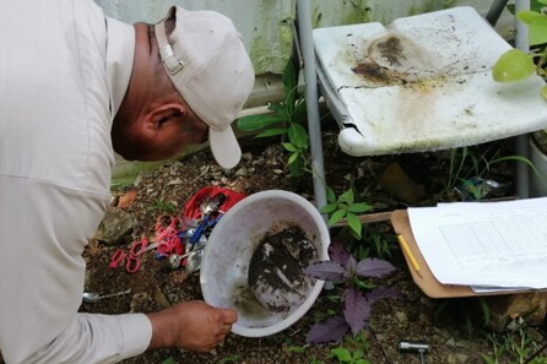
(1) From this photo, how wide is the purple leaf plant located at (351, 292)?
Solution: Around 0.18m, I'd say.
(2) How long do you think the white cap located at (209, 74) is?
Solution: 0.24m, roughly.
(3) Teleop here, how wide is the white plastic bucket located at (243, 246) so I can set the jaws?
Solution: About 0.30m.
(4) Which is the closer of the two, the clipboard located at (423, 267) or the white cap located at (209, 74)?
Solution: The white cap sits closer.
